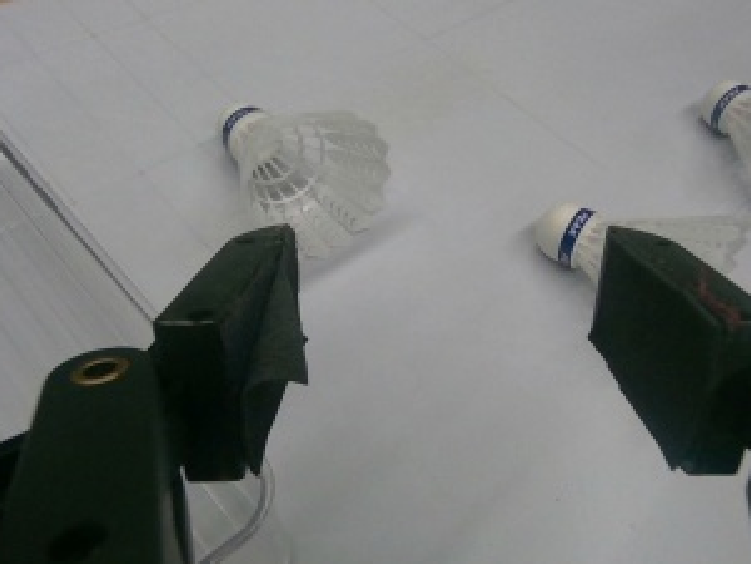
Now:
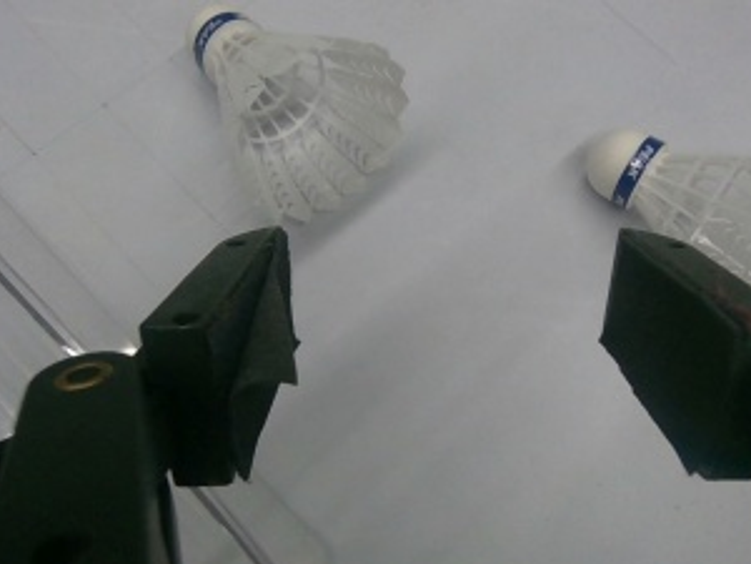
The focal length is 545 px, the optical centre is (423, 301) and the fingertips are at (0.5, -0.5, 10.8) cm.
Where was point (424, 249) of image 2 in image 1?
[400, 294]
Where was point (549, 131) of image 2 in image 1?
[505, 211]
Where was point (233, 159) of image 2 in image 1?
[243, 211]
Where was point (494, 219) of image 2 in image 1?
[460, 273]
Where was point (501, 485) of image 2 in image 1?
[466, 495]
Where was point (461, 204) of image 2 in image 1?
[433, 260]
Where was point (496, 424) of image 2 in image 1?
[463, 440]
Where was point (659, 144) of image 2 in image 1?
[591, 212]
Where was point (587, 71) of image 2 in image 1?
[535, 171]
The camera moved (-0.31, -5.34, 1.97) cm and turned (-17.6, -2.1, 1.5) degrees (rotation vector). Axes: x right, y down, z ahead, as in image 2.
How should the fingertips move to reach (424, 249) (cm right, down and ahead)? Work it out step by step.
Match in image 1: (400, 294)
Lens distortion: small
With the camera's turn undone = (400, 294) rotated by (17.6, 2.1, -1.5) degrees = (417, 121)
Disparity in y = 121 - 249 = -128 px
Pixels from centre = 121 - 301 = -180 px
Depth = (focal length · move down - pixels from centre · move ahead) / disparity = (545 · (-5.34) - (-180) · 1.97) / (-128) = (-2910.3 - (-354.6)) / (-128) = -2555.7 / (-128) = 20.0 cm
Right of the camera = (x - centre x) · depth / focal length = (424 - 423) · 20.0 / 545 = 0.0 cm
Down from the camera = (y - centre y) · depth / focal length = (249 - 301) · 20.0 / 545 = -1.9 cm
Offset = (right, down, depth) - fingertips = (0.0, -1.9, 20.0) - (0.5, -0.5, 10.8) = (-0.5, -1.4, 9.2) cm
If I closed now, would that point be between the fingertips? no
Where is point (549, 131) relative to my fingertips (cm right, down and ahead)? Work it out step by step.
Match in image 1: (505, 211)
Lens distortion: small
With the camera's turn undone = (505, 211) rotated by (17.6, 2.1, -1.5) degrees = (531, 20)
Disparity in y = 20 - 131 = -111 px
Pixels from centre = 20 - 301 = -281 px
Depth = (focal length · move down - pixels from centre · move ahead) / disparity = (545 · (-5.34) - (-281) · 1.97) / (-111) = (-2910.3 - (-553.57)) / (-111) = -2356.73 / (-111) = 21.2 cm
Right of the camera = (x - centre x) · depth / focal length = (549 - 423) · 21.2 / 545 = 4.9 cm
Down from the camera = (y - centre y) · depth / focal length = (131 - 301) · 21.2 / 545 = -6.6 cm
Offset = (right, down, depth) - fingertips = (4.9, -6.6, 21.2) - (0.5, -0.5, 10.8) = (4.4, -6.1, 10.4) cm
If I closed now, would that point be between the fingertips? no
